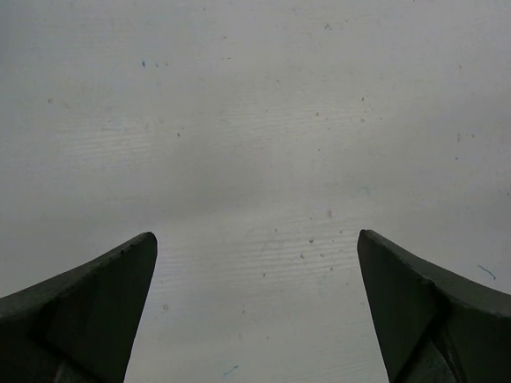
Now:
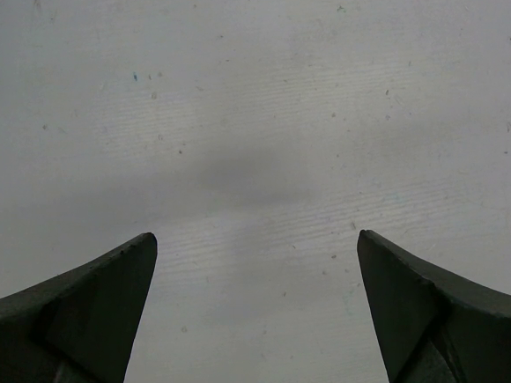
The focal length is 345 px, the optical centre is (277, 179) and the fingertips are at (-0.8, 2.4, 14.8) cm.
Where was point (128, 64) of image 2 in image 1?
[138, 52]
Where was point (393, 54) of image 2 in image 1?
[368, 68]
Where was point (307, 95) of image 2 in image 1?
[296, 95]
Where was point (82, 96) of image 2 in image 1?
[91, 76]
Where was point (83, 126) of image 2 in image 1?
[89, 104]
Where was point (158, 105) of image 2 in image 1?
[162, 91]
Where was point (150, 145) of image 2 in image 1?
[151, 128]
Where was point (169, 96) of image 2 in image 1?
[173, 84]
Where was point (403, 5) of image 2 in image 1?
[378, 30]
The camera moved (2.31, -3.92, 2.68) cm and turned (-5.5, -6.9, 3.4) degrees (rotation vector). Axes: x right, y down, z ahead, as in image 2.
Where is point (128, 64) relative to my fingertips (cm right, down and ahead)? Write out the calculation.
Match in image 1: (138, 52)
Lens distortion: small
Corrected for the turn = (138, 52) rotated by (5.5, 6.9, -3.4) degrees = (172, 27)
Shift in x = 172 - 128 = 44 px
Pixels from centre = 172 - 277 = -105 px
Depth = (focal length · move right - pixels from centre · move ahead) / shift = (345 · 2.31 - (-105) · 2.68) / 44 = (796.95 - (-281.4)) / 44 = 1078.35 / 44 = 24.5 cm
Right of the camera ≈ -10.7 cm
Down from the camera ≈ -8.3 cm
From the fingertips = (right, down, depth) - fingertips = (-10.7, -8.3, 24.5) - (-0.8, 2.4, 14.8) = (-9.9, -10.7, 9.7) cm
If I closed now, would that point be between the fingertips? no
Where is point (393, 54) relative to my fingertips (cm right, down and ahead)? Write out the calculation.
Match in image 1: (368, 68)
Lens distortion: small
Corrected for the turn = (368, 68) rotated by (5.5, 6.9, -3.4) degrees = (410, 18)
Shift in y = 18 - 54 = -36 px
Pixels from centre = 18 - 179 = -161 px
Depth = (focal length · move down - pixels from centre · move ahead) / shift = (345 · (-3.92) - (-161) · 2.68) / (-36) = (-1352.4 - (-431.48)) / (-36) = -920.92 / (-36) = 25.6 cm
Right of the camera ≈ 8.7 cm
Down from the camera ≈ -9.4 cm
From the fingertips = (right, down, depth) - fingertips = (8.7, -9.4, 25.6) - (-0.8, 2.4, 14.8) = (9.5, -11.8, 10.8) cm
If I closed now, would that point be between the fingertips? no
